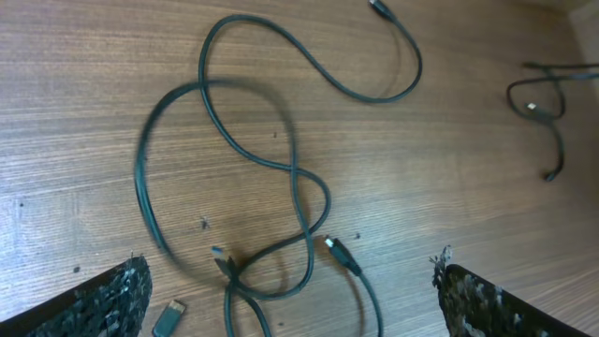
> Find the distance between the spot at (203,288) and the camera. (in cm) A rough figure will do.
27
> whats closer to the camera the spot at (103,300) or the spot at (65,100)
spot at (103,300)
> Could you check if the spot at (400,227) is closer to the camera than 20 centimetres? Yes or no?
No.
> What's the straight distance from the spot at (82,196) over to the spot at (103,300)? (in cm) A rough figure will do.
22
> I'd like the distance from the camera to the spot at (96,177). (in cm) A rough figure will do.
25
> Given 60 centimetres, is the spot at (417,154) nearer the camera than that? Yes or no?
Yes.
